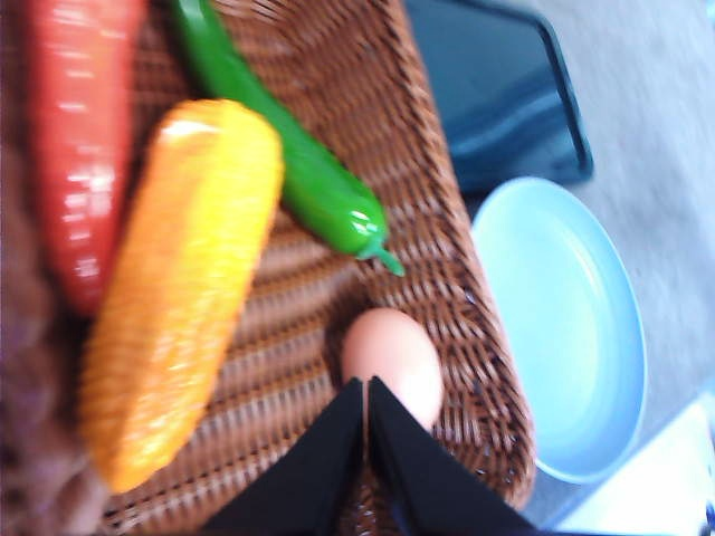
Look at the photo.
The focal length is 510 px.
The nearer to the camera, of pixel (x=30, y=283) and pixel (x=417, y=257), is pixel (x=30, y=283).
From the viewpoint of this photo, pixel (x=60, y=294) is 17.1 cm away.
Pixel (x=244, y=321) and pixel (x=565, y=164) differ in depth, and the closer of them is pixel (x=244, y=321).
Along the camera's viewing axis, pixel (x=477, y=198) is 35.2 cm out.
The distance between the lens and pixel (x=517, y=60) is 42.5 cm.
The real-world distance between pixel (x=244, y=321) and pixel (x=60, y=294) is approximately 7.1 cm.
